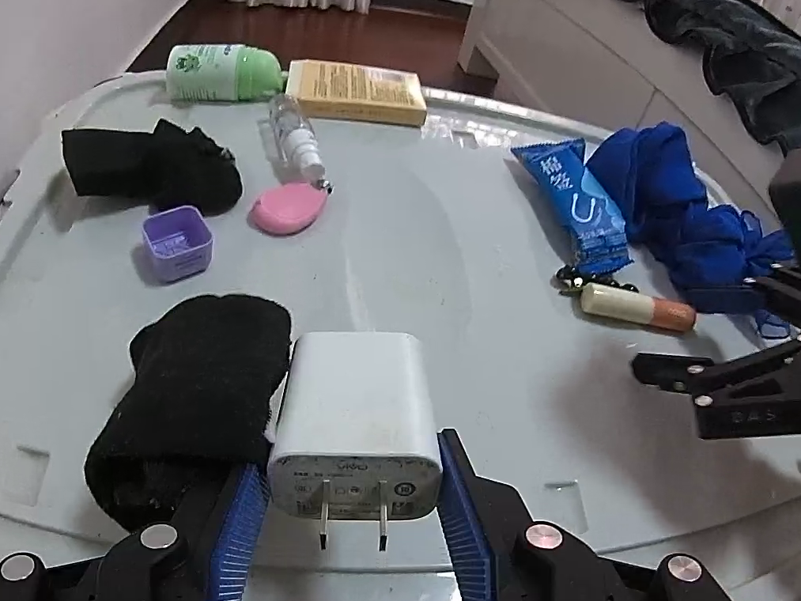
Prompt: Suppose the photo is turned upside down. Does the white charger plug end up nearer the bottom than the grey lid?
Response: no

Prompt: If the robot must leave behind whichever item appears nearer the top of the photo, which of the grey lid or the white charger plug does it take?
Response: the white charger plug

